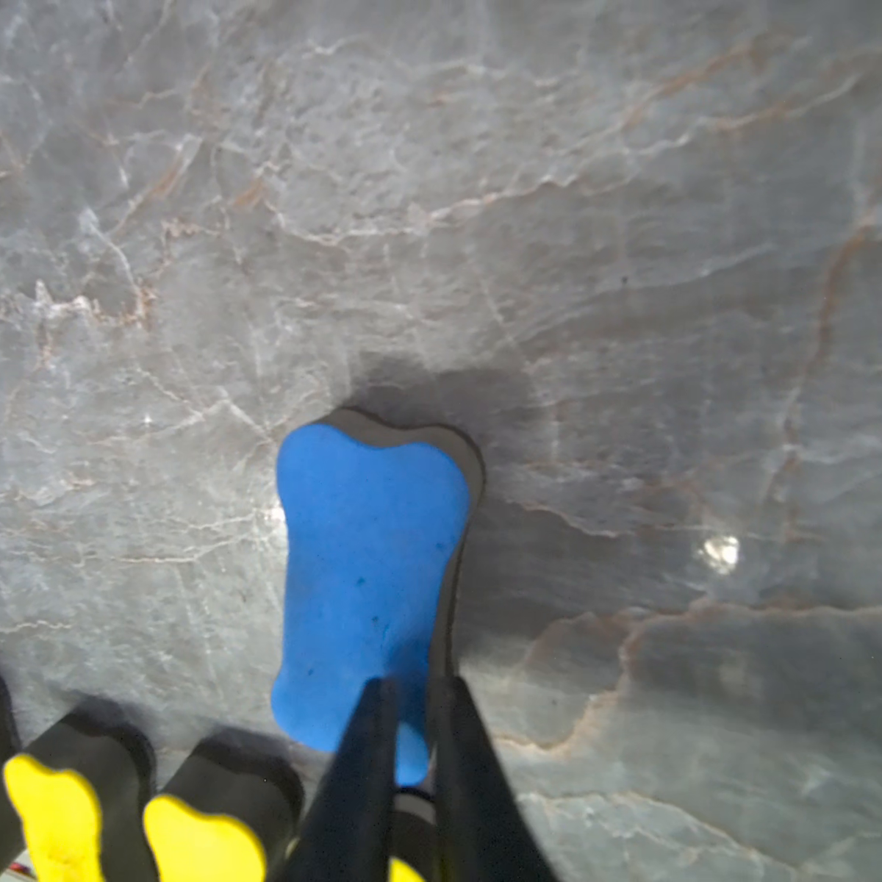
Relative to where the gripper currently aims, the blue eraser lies one centimetre to the left and four centimetres up.
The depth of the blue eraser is nine centimetres.
